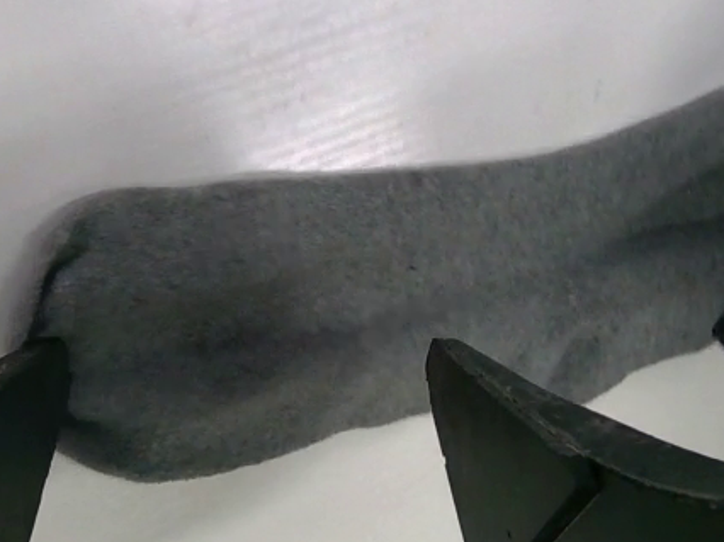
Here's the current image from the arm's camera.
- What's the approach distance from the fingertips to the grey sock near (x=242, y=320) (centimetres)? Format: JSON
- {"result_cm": 1.8}
